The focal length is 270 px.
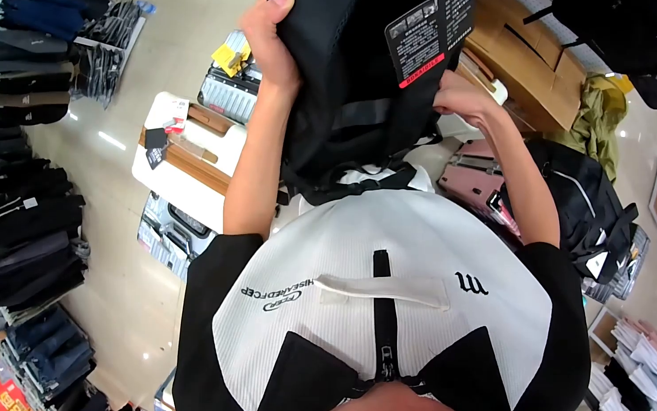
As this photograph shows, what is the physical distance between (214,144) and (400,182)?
0.540 meters

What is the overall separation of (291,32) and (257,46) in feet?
0.094

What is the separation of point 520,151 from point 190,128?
0.816m

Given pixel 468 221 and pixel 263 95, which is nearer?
pixel 263 95

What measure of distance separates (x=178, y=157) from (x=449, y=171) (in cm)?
126.6

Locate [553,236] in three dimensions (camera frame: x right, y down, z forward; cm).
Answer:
(34.8, 4.5, 31.3)

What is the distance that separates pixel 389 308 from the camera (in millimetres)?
199

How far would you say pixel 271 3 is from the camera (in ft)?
0.516

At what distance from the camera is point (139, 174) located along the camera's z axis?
31.89 inches

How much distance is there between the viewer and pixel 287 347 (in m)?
0.174

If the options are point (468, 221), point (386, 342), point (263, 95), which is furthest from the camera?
point (468, 221)

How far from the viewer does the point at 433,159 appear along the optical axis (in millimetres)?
1546

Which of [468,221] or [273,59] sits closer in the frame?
[273,59]

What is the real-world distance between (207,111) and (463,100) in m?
0.700

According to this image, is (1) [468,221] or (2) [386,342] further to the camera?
(1) [468,221]

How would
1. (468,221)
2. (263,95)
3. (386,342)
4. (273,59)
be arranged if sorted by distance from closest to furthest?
(386,342) → (273,59) → (263,95) → (468,221)

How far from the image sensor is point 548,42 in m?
0.737

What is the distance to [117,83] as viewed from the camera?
1580 millimetres

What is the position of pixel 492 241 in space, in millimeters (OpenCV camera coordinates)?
(189, 40, 272)

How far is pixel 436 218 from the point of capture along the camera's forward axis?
0.325m

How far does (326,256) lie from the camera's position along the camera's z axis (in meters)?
0.280

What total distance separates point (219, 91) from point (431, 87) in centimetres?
72.7

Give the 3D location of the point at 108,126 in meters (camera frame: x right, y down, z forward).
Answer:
(-2.202, -0.807, 1.984)
